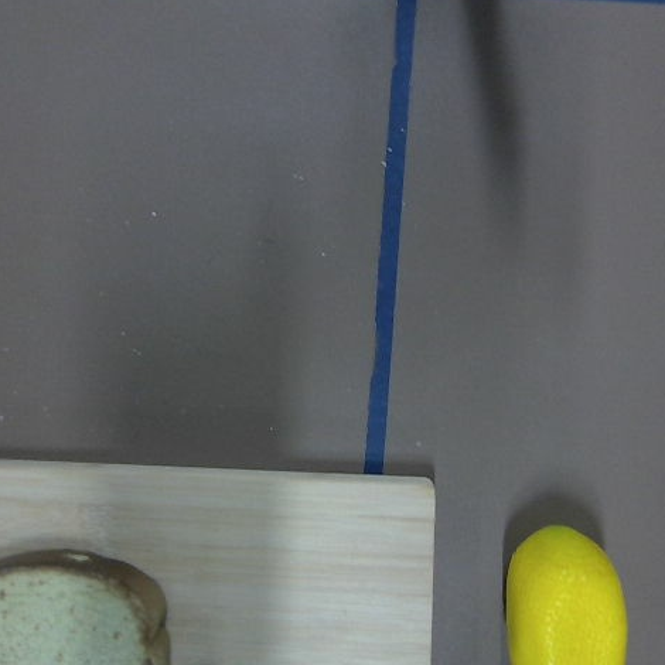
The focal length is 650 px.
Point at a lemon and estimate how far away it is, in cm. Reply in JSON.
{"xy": [566, 619], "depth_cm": 28.8}
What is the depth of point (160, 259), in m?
0.35
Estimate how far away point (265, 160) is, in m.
0.35
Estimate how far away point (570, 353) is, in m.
0.34
